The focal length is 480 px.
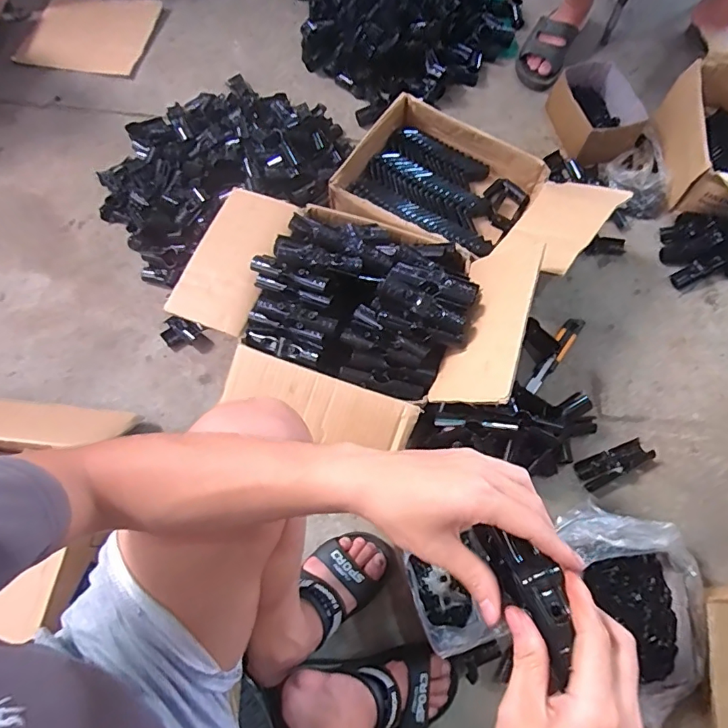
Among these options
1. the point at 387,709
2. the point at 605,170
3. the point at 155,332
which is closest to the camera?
the point at 387,709

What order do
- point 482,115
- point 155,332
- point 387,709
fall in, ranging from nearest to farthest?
point 387,709 < point 155,332 < point 482,115

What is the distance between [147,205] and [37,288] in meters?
0.261

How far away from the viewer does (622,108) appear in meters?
1.101

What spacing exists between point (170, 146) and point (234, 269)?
37.2 centimetres

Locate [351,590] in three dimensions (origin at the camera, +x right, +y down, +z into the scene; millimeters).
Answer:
(-19, 335, 714)

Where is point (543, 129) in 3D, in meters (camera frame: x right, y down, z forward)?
(0.414, -0.542, 1.089)

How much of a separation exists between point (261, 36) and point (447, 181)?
2.220 ft

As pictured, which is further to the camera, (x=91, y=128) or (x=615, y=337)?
(x=91, y=128)

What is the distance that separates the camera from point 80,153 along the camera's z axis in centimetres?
103.7

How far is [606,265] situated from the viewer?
96.6 centimetres

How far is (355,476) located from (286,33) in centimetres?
124.4

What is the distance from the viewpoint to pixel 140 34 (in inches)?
44.79

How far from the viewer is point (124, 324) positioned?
91.9cm

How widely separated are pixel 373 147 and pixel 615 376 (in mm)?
640

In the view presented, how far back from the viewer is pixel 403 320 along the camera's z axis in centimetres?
71.3

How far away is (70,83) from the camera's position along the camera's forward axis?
1.113 m

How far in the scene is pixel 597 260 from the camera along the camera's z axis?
968 mm

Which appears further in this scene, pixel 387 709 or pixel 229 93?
pixel 229 93

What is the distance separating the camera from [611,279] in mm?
957

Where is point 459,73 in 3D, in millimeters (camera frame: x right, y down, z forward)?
(230, -696, 1133)

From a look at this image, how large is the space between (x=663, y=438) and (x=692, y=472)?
71mm
